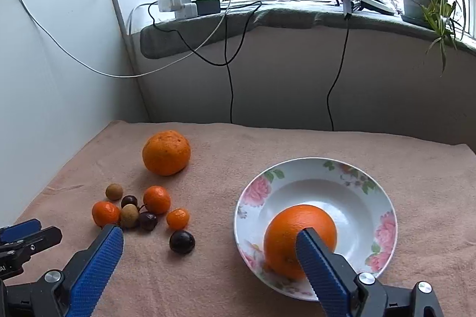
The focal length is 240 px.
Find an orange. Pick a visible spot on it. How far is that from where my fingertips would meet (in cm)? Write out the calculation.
Where the fingertips would meet: pixel (209, 229), depth ≈ 12.9 cm
Orange: pixel (166, 153), depth ≈ 32.6 cm
Forward = object depth − fingertip depth = 32.6 − 12.9 = 19.7 cm
Right of the fingertips ≈ -5.8 cm
Down from the fingertips ≈ -5.2 cm
Straight-line distance = √(forward² + right² + down²) = √(19.7² + (-5.8)² + (-5.2)²) = 21.2 cm
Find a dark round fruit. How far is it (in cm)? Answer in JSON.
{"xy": [181, 241], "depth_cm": 23.8}
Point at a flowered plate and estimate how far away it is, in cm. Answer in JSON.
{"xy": [359, 206], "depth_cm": 22.4}
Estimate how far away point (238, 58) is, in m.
0.465
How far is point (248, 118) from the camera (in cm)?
54.8
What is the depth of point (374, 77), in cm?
37.6
